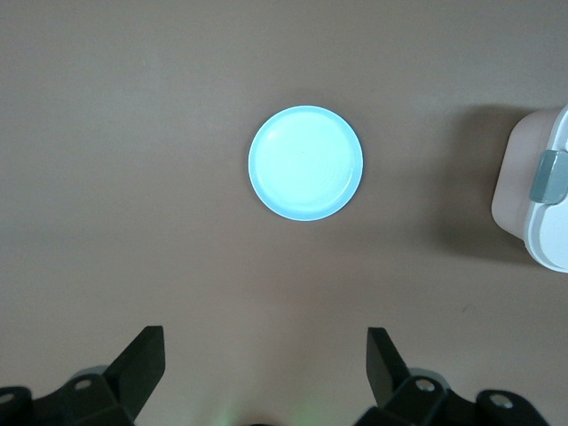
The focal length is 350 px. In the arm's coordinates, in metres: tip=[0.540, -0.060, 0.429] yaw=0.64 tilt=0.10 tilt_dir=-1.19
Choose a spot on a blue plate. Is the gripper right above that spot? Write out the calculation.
Blue plate: at (304, 155)
Where the gripper would land: (287, 206)
Gap right in the picture: about 0.031 m
Gap up in the picture: about 0.085 m
Picture right, in the arm's axes = (cos(yaw), sin(yaw)) = (cos(0.64), sin(0.64)) = (0.802, 0.597)
Picture up, in the arm's axes = (-sin(yaw), cos(yaw)) = (-0.597, 0.802)
Move = gap right * picture right + gap up * picture up = 0.031 * (0.802, 0.597) + 0.085 * (-0.597, 0.802) = (-0.026, 0.087) m
New position = tip + move = (0.540, -0.060) + (-0.026, 0.087) = (0.514, 0.027) m
Length of the move = sqrt((-0.026)^2 + 0.087^2) = 0.091 m
Lined up (within 0.02 m)? 0.091 >= 0.02, so no
